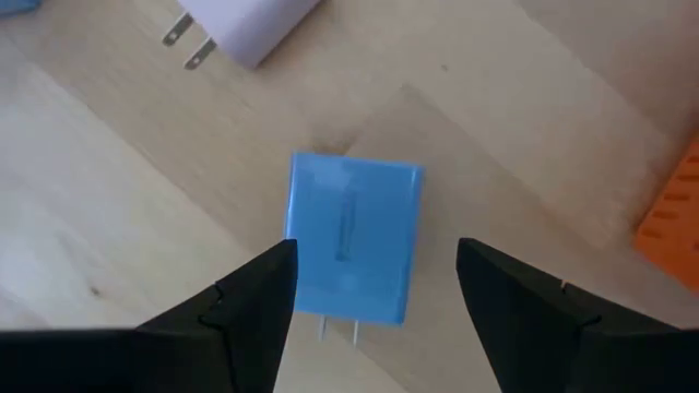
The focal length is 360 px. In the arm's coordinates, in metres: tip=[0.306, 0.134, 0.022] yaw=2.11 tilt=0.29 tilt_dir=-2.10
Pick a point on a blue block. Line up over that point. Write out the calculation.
Blue block: pixel (354, 236)
Going straight down, the gripper lands at: (382, 255)
Offset right in the image ≈ -0.008 m
Offset up in the image ≈ 0.006 m
Image right, in the arm's axes = (cos(yaw), sin(yaw)) = (cos(2.11), sin(2.11)) = (-0.513, 0.858)
Image up, in the arm's axes = (-sin(yaw), cos(yaw)) = (-0.858, -0.513)
Move = offset right × image right + offset up × image up = -0.008 × (-0.513, 0.858) + 0.006 × (-0.858, -0.513) = (-0.001, -0.010) m
Target = tip + move = (0.306, 0.134) + (-0.001, -0.010) = (0.305, 0.124) m
Distance to move = √((-0.001)² + (-0.010)²) = 0.010 m
Lined up before moving (within 0.02 m)? 0.010 < 0.02, so yes
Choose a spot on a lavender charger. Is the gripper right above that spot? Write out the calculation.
Lavender charger: pixel (260, 24)
Going straight down, the gripper lands at: (382, 255)
Offset right in the image ≈ -0.043 m
Offset up in the image ≈ 0.074 m
Image right, in the arm's axes = (cos(yaw), sin(yaw)) = (cos(2.11), sin(2.11)) = (-0.513, 0.858)
Image up, in the arm's axes = (-sin(yaw), cos(yaw)) = (-0.858, -0.513)
Move = offset right × image right + offset up × image up = -0.043 × (-0.513, 0.858) + 0.074 × (-0.858, -0.513) = (-0.041, -0.075) m
Target = tip + move = (0.306, 0.134) + (-0.041, -0.075) = (0.265, 0.059) m
Distance to move = √((-0.041)² + (-0.075)²) = 0.085 m
Lined up (within 0.02 m)? 0.085 ≥ 0.02, so no
